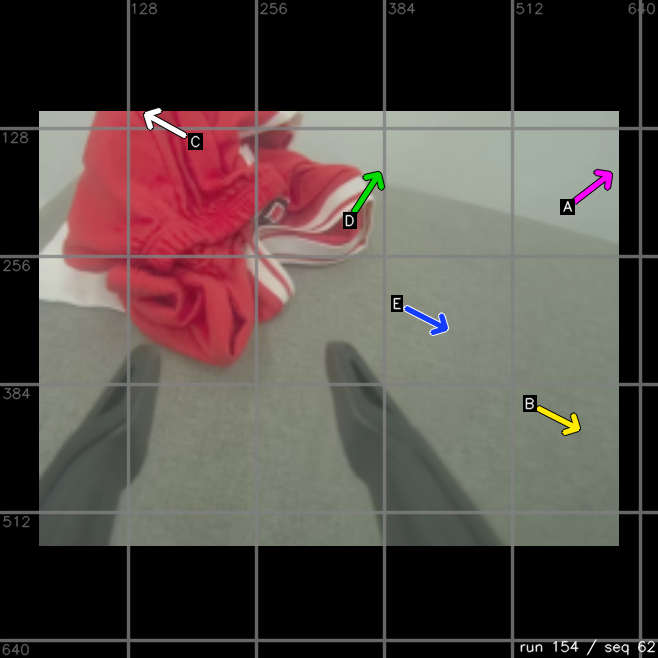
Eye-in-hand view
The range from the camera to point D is 667 millimeters.
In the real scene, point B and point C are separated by 318 millimeters, point to point.
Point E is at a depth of 315 millimeters.
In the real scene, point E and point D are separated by 423 millimeters, point to point.
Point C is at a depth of 223 millimeters.
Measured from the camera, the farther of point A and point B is point A.
